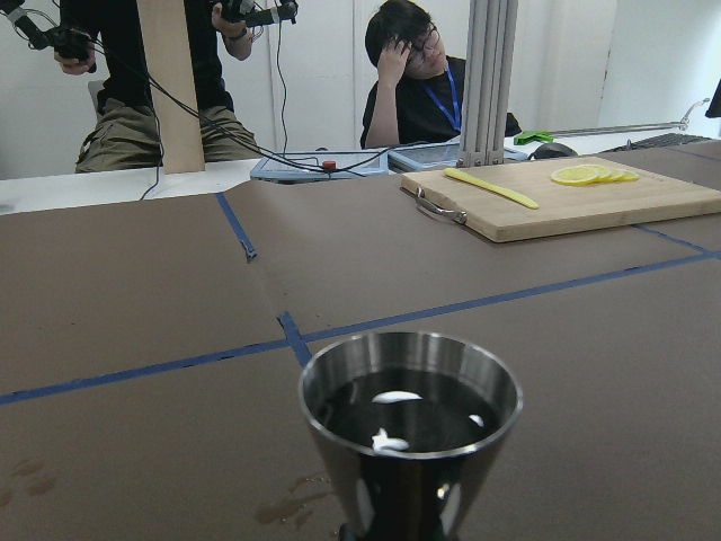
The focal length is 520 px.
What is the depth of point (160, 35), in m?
1.13
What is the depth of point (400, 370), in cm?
21.4
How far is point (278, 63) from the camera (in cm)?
248.3
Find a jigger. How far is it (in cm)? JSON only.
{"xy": [411, 411], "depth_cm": 20.7}
